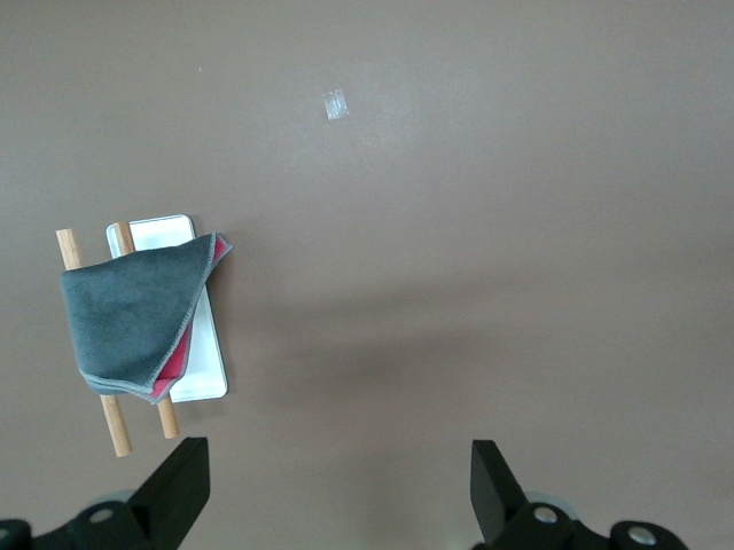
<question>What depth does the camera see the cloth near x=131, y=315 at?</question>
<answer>44.8cm</answer>
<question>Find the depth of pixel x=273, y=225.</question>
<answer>54.4cm</answer>
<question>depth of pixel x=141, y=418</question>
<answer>59.9cm</answer>
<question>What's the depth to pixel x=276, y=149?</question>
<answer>52.7cm</answer>
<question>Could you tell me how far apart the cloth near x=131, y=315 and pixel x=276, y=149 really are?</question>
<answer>24.5cm</answer>
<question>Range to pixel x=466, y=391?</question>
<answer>57.7cm</answer>
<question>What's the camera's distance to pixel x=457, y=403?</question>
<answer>58.1cm</answer>
